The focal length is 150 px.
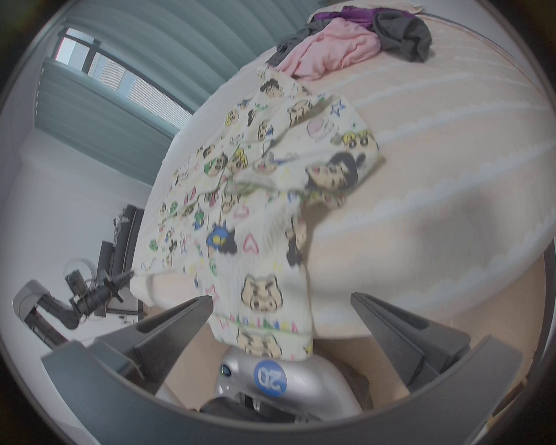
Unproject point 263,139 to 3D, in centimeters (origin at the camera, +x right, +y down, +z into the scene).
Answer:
(-2.1, -13.2, 21.9)

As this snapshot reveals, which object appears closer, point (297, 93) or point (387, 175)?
point (387, 175)

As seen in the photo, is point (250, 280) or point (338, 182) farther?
point (250, 280)

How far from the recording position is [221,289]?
17.4 centimetres

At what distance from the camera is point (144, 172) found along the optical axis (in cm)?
167.4

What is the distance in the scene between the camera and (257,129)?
0.772 ft

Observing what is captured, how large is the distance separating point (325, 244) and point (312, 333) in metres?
0.080

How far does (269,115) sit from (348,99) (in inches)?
5.15

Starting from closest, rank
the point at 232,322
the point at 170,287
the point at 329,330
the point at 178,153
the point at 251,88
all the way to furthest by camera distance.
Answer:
the point at 329,330 → the point at 232,322 → the point at 170,287 → the point at 251,88 → the point at 178,153

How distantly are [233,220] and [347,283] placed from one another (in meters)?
0.140

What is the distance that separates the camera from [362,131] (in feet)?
0.450

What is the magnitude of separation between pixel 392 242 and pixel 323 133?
0.449 ft

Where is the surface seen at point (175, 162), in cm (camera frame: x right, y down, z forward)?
(-52.0, -30.3, 63.8)

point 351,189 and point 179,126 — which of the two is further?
point 179,126

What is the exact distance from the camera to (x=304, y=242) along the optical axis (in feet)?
0.440

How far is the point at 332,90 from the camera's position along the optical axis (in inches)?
7.36

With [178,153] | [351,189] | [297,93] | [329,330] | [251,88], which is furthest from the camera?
[178,153]

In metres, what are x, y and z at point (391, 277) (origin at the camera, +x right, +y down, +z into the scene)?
(0.087, 0.042, 0.093)

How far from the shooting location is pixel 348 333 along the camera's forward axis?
4.15 inches

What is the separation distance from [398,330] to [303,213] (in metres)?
0.125

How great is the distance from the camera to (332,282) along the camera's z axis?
0.118 metres

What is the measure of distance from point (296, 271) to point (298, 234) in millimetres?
34

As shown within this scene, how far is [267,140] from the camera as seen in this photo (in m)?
0.216
